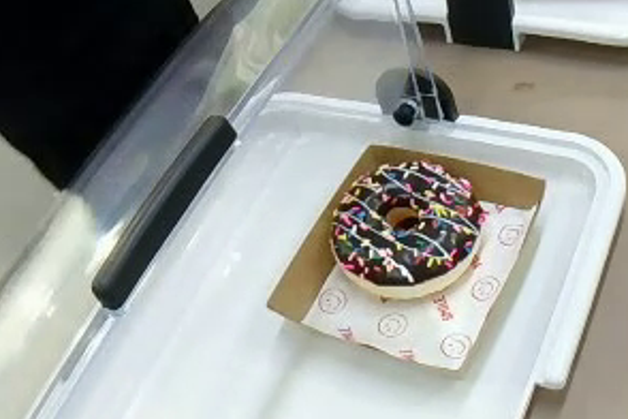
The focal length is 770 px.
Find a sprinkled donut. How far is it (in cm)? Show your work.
Pixel: (406, 225)
Edge pixels: (344, 199), (470, 262)
Span in the image = sqrt((470 - 344)^2 + (262 - 199)^2) = 141 px
Physical span ≈ 9.1 cm
Distance from the camera = focal length * physical span / span in the image = 770 * 9.1 / 141 = 49.7 cm
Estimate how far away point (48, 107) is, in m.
0.61
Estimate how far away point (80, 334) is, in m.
0.30
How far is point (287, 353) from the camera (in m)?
0.47
